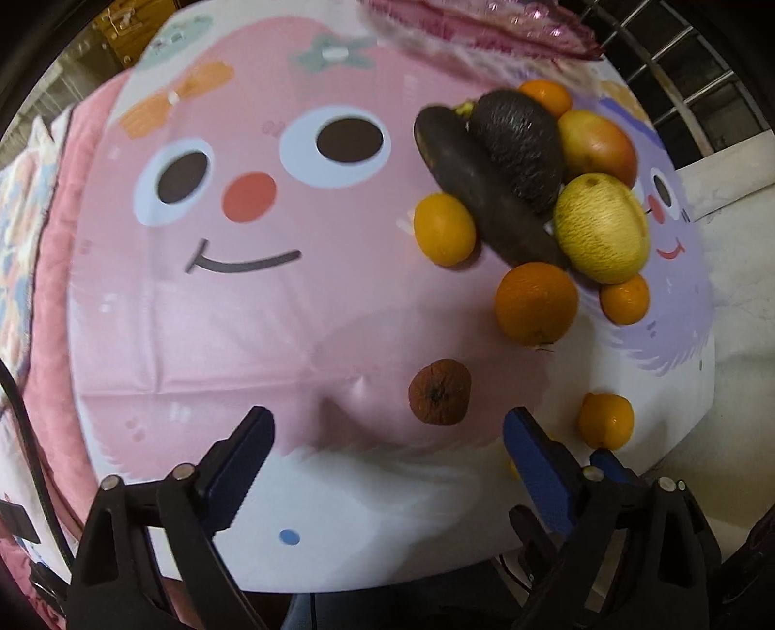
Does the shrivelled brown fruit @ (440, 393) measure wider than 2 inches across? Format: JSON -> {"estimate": false}
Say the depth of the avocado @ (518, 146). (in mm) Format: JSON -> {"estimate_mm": 123}
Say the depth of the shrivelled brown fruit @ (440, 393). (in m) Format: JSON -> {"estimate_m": 0.133}
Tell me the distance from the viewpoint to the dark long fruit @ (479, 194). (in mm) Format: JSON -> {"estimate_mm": 129}
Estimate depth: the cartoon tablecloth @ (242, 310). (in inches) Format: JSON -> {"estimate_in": 5.7}
